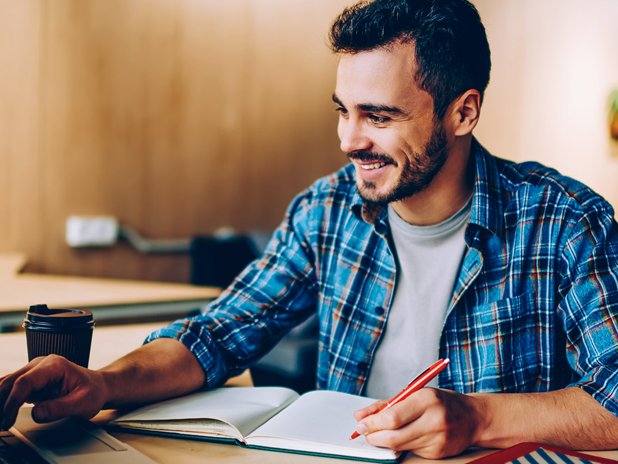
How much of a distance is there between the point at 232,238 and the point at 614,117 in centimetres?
372

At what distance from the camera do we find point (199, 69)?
323 cm

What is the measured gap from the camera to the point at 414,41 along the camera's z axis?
3.67 ft

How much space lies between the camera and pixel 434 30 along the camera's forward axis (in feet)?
3.69

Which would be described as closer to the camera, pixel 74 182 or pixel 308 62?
pixel 74 182

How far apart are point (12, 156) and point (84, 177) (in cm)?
33

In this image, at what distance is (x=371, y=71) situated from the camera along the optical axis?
1108 mm

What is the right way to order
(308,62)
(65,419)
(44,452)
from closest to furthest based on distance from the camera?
(44,452), (65,419), (308,62)

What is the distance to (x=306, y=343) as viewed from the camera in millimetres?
2451

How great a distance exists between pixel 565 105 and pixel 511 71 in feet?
2.18

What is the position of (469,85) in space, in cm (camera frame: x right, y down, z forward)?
(30, -28, 120)

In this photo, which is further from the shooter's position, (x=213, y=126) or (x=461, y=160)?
(x=213, y=126)

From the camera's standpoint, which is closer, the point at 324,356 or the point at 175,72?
the point at 324,356

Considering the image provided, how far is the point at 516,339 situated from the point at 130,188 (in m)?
2.32

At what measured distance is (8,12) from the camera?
259 cm

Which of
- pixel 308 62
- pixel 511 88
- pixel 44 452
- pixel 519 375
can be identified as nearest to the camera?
pixel 44 452

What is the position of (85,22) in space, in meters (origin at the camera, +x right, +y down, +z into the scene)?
(-1.01, -0.95, 2.83)

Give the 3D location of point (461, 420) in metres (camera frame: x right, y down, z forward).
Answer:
(0.19, 0.23, 0.79)

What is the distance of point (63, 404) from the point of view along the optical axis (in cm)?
81

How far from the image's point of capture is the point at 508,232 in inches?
45.7

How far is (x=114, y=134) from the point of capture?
2963 mm

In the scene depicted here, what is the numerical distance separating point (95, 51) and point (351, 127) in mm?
2133

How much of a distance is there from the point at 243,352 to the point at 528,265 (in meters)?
0.53
